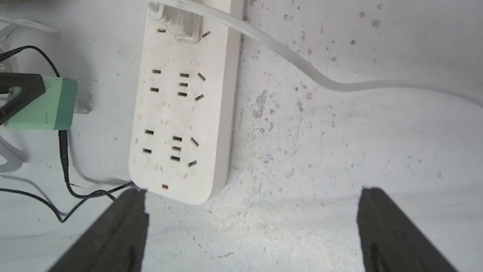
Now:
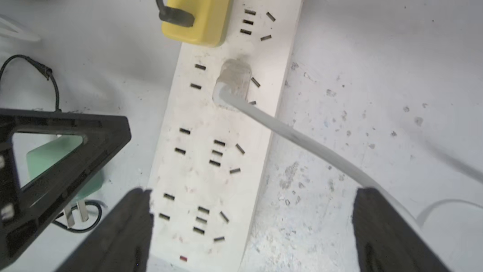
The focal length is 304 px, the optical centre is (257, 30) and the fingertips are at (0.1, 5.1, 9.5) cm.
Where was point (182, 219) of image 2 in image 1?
[161, 150]
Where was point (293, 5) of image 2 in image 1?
out of view
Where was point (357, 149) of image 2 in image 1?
[320, 65]
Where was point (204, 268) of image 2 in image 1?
[182, 192]
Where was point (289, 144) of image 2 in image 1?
[256, 74]
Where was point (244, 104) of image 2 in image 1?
[199, 33]
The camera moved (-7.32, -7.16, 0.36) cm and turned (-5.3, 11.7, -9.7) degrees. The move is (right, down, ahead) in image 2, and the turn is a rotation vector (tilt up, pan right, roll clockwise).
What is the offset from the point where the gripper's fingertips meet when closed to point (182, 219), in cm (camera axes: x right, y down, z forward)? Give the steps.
Match in image 1: (161, 150)
Lens distortion: small
With the camera's turn undone = (161, 150) rotated by (5.3, -11.7, 9.7) degrees = (73, 104)
Parallax in y = 104 - 219 = -115 px
Pixels from centre = 104 - 30 = 74 px
Depth = (focal length × move down - pixels from centre × move ahead) / parallax = (304 × (-7.16) - 74 × 0.36) / (-115) = (-2176.64 - 26.64) / (-115) = -2203.28 / (-115) = 19.2 cm
Right of the camera ≈ -4.7 cm
Down from the camera ≈ 11.2 cm
Offset = (right, down, depth) - fingertips = (-4.7, 11.2, 19.2) - (0.1, 5.1, 9.5) = (-4.8, 6.1, 9.7) cm
Would the fingertips close on that exact spot? no
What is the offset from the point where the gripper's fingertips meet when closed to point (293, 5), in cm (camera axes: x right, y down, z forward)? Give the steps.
Match in image 1: out of view, so can't triangulate
Estimated depth ≈ 20.1 cm
Right of the camera ≈ 2.4 cm
Down from the camera ≈ -1.5 cm
Offset = (right, down, depth) - fingertips = (2.4, -1.5, 20.1) - (0.1, 5.1, 9.5) = (2.3, -6.6, 10.6) cm
Would the fingertips close on that exact spot? no
